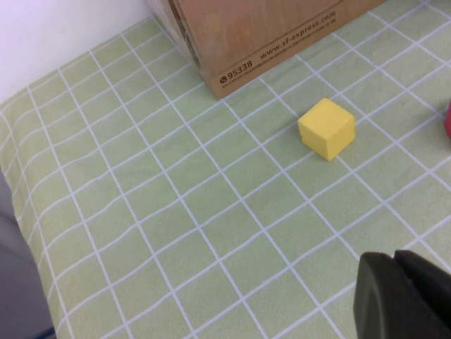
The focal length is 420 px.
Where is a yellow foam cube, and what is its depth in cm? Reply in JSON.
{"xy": [325, 128], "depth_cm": 38.0}
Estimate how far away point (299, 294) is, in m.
0.346
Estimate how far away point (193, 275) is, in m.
0.378
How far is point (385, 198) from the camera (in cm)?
37.1
